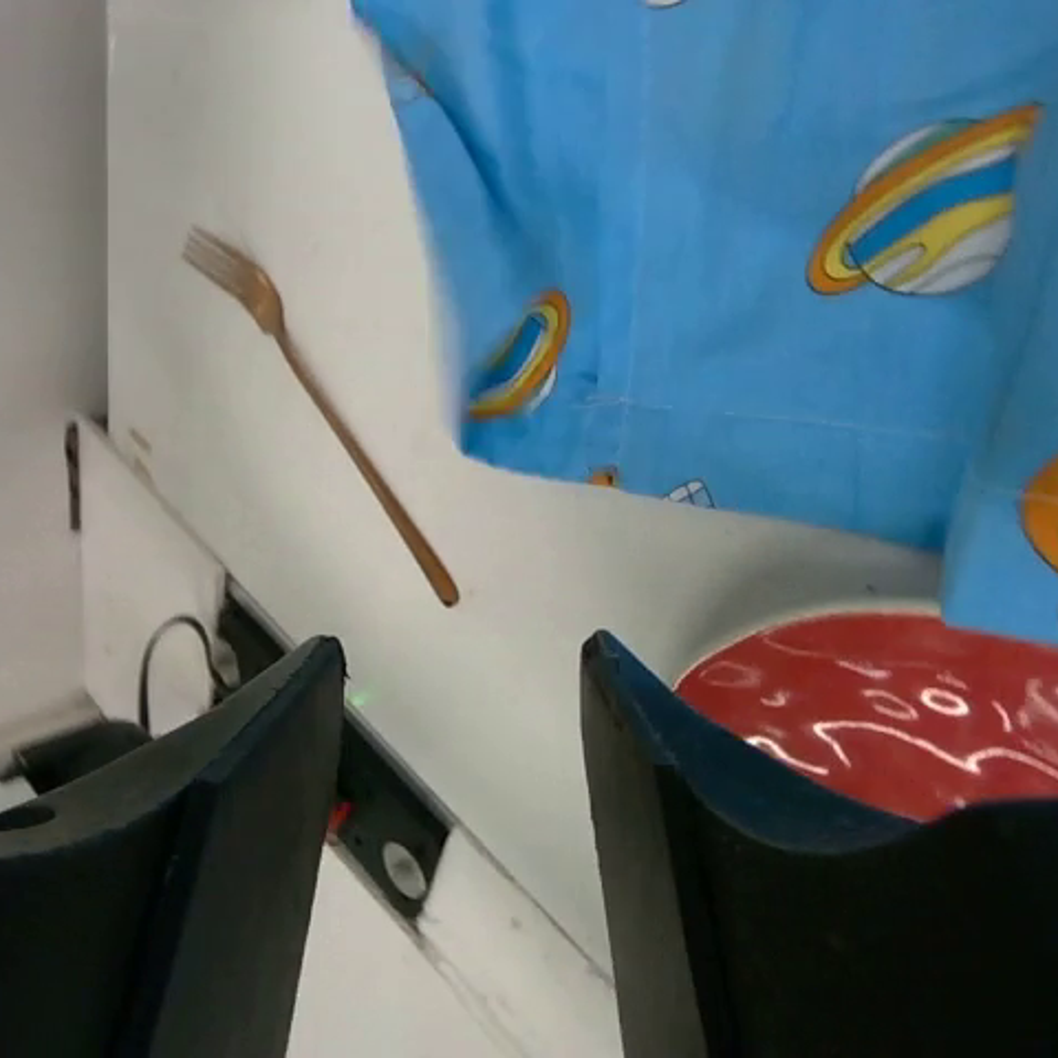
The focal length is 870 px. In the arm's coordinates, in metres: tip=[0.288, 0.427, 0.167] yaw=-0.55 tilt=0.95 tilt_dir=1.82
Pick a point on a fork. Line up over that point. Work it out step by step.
Fork: pixel (210, 254)
Where the gripper would land: (817, 510)
Gap right in the picture ≈ -0.310 m
Gap up in the picture ≈ 0.079 m
Picture right, in the arm's axes = (cos(yaw), sin(yaw)) = (cos(-0.55), sin(-0.55)) = (0.853, -0.523)
Picture up, in the arm's axes = (-sin(yaw), cos(yaw)) = (0.523, 0.853)
Move = gap right × picture right + gap up × picture up = -0.310 × (0.853, -0.523) + 0.079 × (0.523, 0.853) = (-0.223, 0.230) m
New position = tip + move = (0.288, 0.427) + (-0.223, 0.230) = (0.065, 0.657) m
Length of the move = √((-0.223)² + 0.230²) = 0.320 m
Already lined up (within 0.02 m)? 0.320 ≥ 0.02, so no
